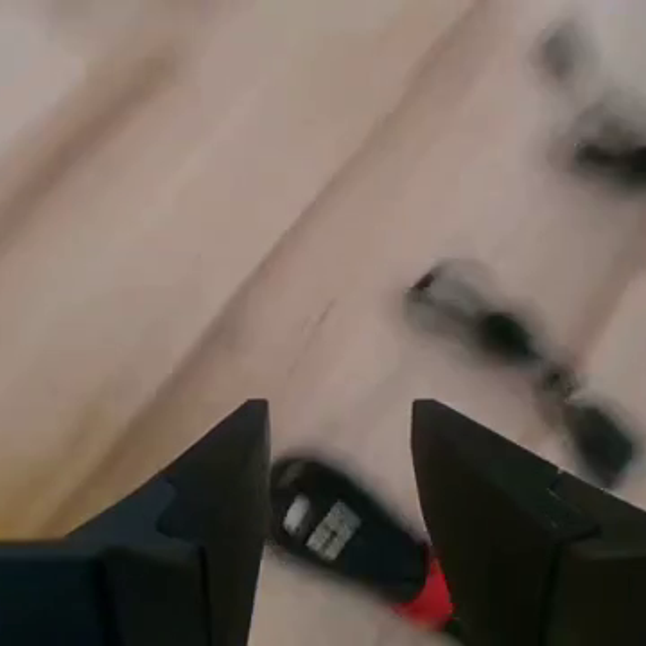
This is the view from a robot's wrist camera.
Projected onto the approach axis, the distance from the fingertips to the red strap @ (427, 609) comes to 6.4 centimeters.
To center on the red strap @ (427, 609), the arm must translate right.
In the wrist camera image, pointing straight at the red strap @ (427, 609) requires the gripper to move down.
